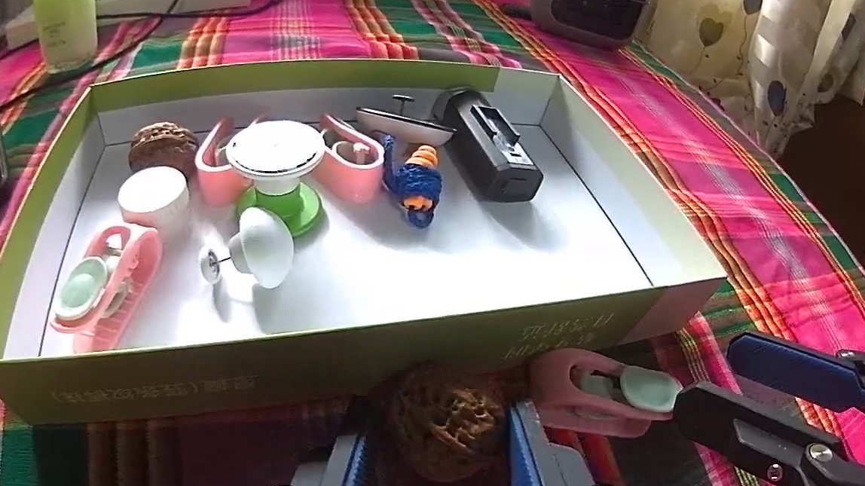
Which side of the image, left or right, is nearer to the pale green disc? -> right
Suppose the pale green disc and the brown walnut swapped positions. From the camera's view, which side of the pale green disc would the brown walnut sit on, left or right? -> right
